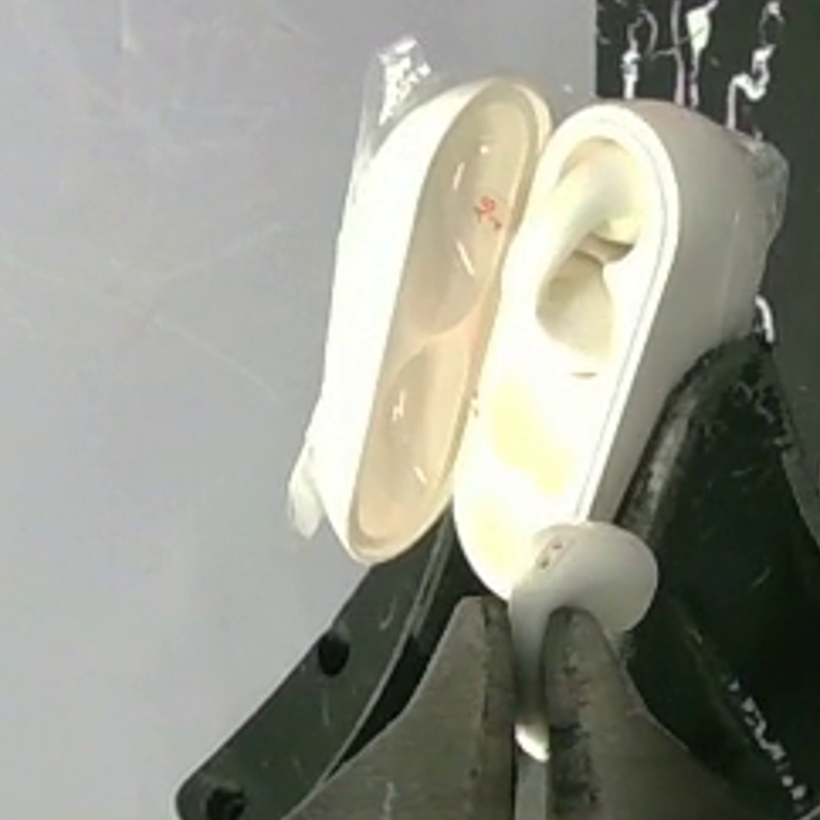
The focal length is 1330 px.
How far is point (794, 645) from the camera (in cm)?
19.7
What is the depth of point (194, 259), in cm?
59.3
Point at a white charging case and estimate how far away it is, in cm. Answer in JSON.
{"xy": [530, 276], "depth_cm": 15.5}
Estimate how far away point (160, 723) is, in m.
0.631
